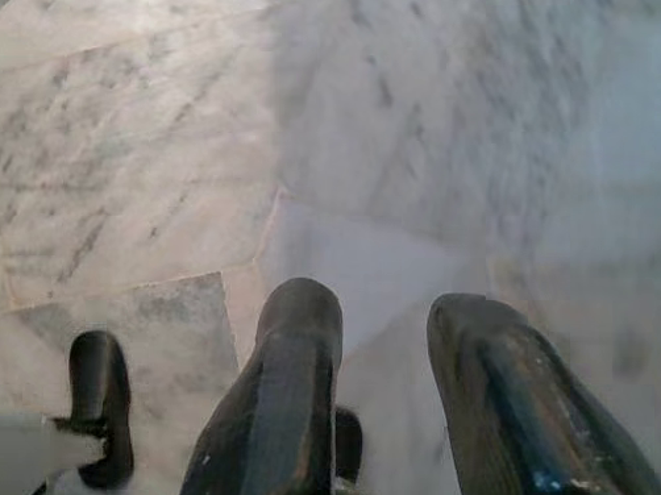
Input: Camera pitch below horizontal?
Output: 85°.
